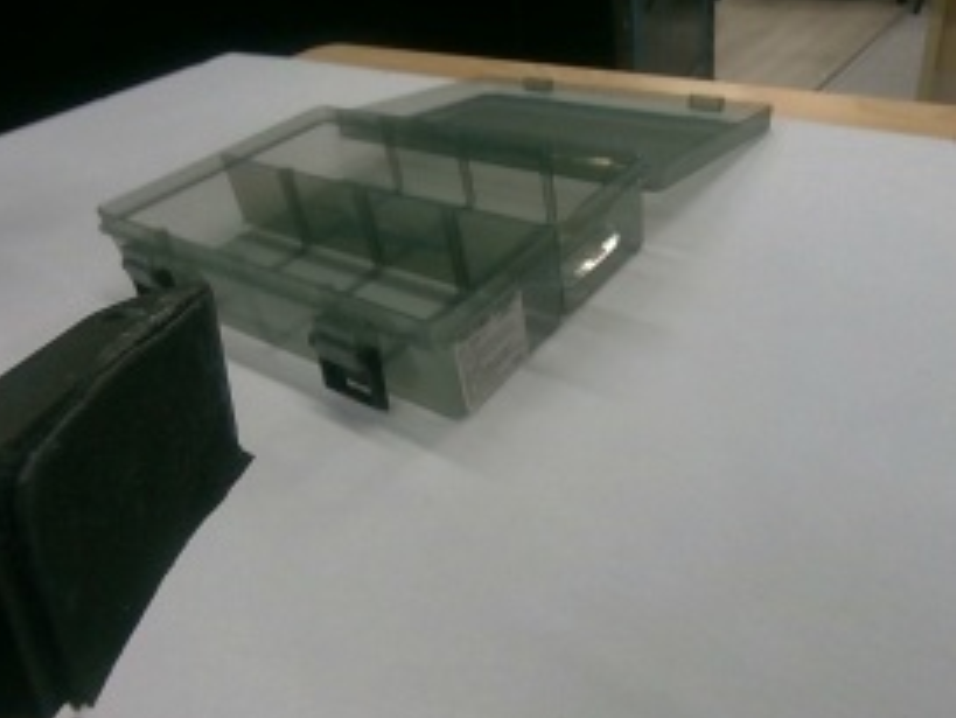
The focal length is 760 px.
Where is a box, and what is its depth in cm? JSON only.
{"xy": [358, 253], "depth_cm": 34.1}
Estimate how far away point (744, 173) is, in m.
0.375
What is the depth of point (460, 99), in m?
0.510
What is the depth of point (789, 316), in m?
0.276
